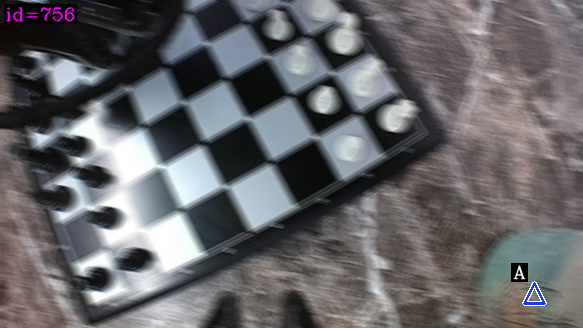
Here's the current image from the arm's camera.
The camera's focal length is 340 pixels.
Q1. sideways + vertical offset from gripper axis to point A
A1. The offset is 0.144 m to the right and 0.040 m down.

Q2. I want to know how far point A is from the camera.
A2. Point A sits about 0.122 m away.

